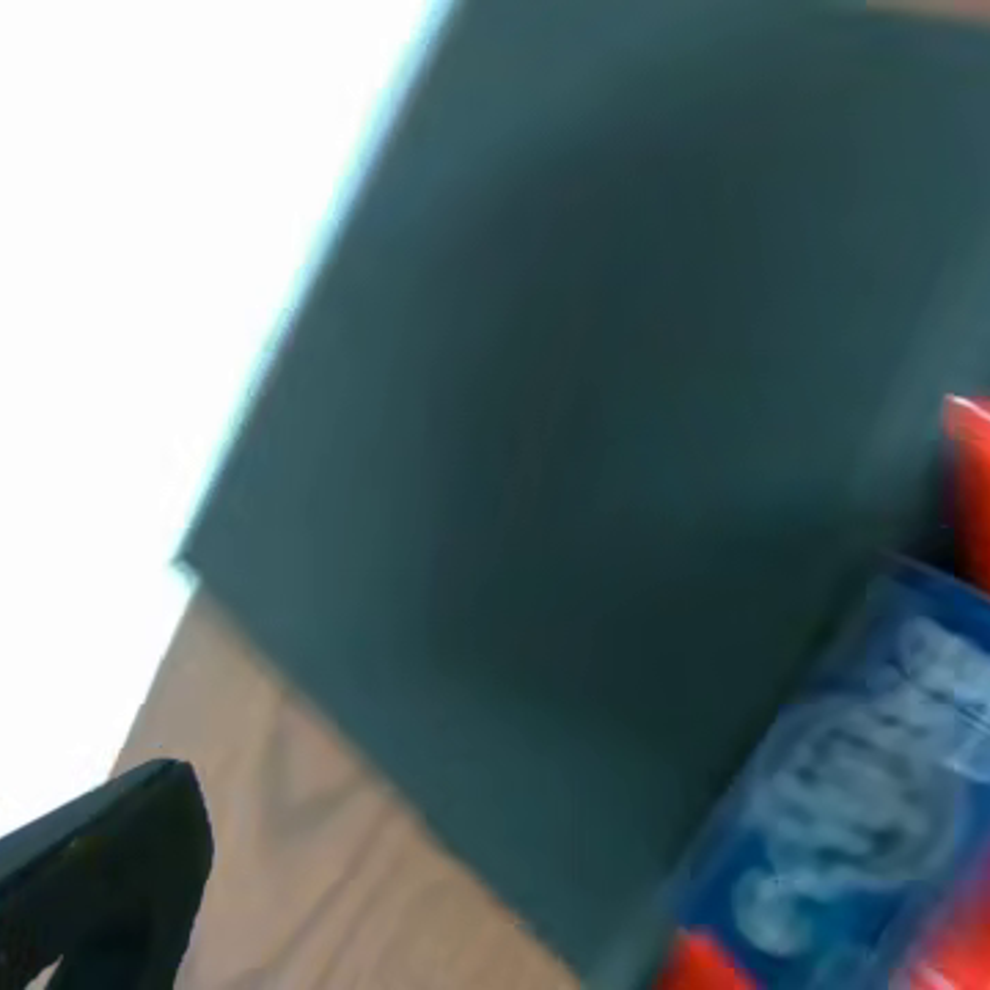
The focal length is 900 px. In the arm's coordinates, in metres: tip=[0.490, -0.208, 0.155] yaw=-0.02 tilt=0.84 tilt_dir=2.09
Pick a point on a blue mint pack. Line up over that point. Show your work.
Blue mint pack: at (952, 699)
Spot straight below the gripper: (816, 775)
Gap right in the picture ~ 0.024 m
Gap up in the picture ~ 0.012 m
Picture right, in the arm's axes = (cos(yaw), sin(yaw)) = (cos(-0.02), sin(-0.02)) = (1.000, -0.020)
Picture up, in the arm's axes = (-sin(yaw), cos(yaw)) = (0.020, 1.000)
Move = gap right * picture right + gap up * picture up = 0.024 * (1.000, -0.020) + 0.012 * (0.020, 1.000) = (0.024, 0.012) m
Target = tip + move = (0.490, -0.208) + (0.024, 0.012) = (0.514, -0.196) m
Distance to move = sqrt(0.024**2 + 0.012**2) = 0.027 m
Already lined up (within 0.02 m)? 0.027 >= 0.02, so no
